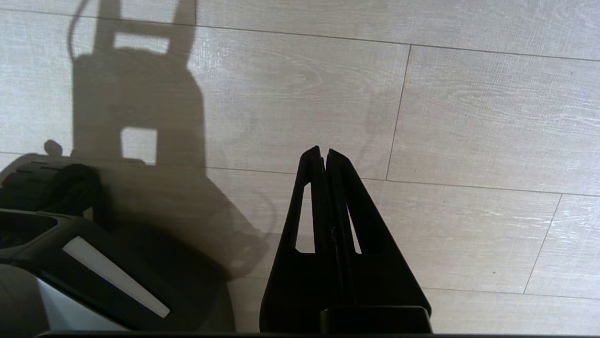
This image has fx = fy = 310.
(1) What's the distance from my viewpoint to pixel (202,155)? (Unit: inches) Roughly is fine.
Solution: approximately 18 in
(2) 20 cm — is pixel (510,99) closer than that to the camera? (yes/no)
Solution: no
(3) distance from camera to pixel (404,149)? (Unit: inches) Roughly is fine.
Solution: approximately 17 in
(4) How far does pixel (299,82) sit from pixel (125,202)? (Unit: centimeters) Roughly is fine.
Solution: approximately 32 cm
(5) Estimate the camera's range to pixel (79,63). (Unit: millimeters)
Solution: approximately 413 mm
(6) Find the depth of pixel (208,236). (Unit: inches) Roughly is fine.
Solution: approximately 19 in
